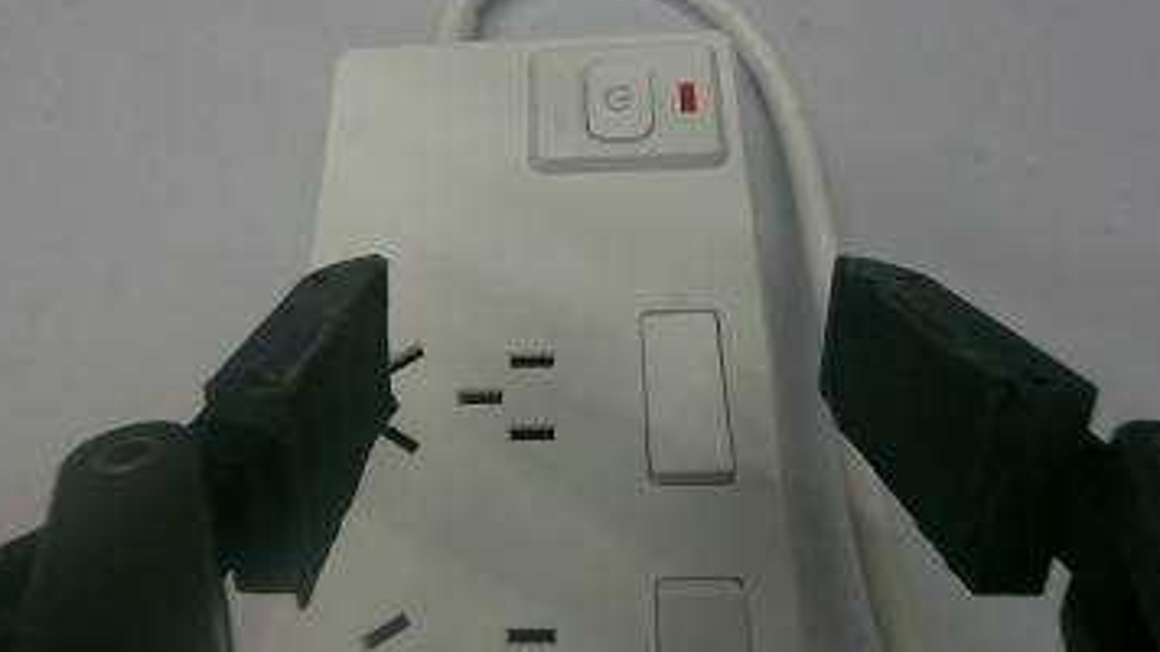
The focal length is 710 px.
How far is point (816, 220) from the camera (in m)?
0.148
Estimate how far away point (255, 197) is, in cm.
17.1
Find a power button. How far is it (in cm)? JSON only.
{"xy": [617, 79], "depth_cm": 14.4}
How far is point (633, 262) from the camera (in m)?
0.132
